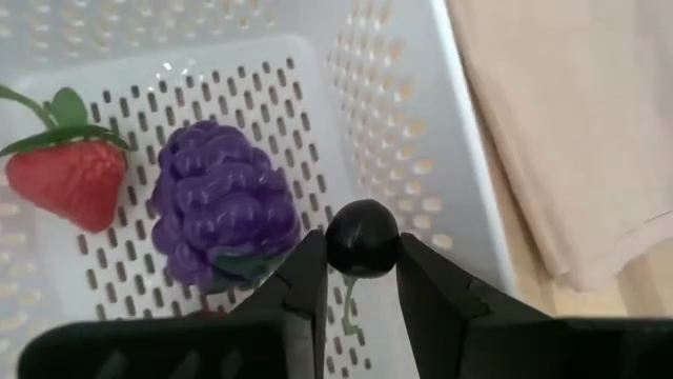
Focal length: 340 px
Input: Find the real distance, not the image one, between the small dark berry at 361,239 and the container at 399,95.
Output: Around 0.043m
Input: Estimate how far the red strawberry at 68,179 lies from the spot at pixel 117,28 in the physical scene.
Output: Around 0.054m
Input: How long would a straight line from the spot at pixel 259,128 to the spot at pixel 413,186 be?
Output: Around 0.072m
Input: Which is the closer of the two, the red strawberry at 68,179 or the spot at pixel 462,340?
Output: The spot at pixel 462,340
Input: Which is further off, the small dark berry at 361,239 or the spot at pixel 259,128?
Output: The spot at pixel 259,128
